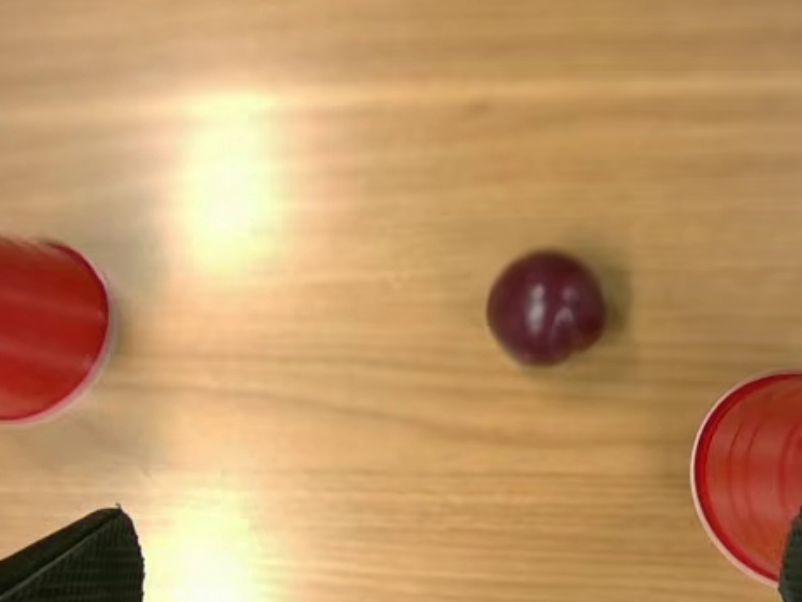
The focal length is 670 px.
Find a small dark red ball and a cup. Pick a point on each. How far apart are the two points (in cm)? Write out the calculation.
Small dark red ball: pixel (547, 307), depth ≈ 27.8 cm
Cup: pixel (14, 314), depth ≈ 28.2 cm
Gap in the image plane ≈ 22.5 cm
Depth gap = 28.2 - 27.8 = 0.4 cm
Total distance = √(gap in the image plane² + depth gap²) = √(22.5² + 0.4²) = 22.5 cm
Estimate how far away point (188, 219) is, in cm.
34.6
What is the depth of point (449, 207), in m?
0.34
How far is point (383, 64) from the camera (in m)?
0.35
